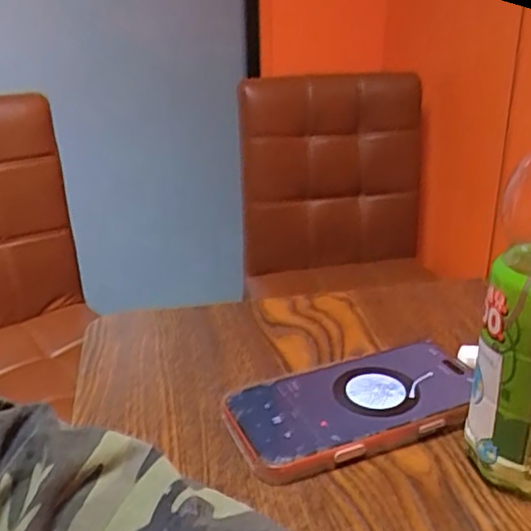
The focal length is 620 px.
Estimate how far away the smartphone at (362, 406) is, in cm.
39.6
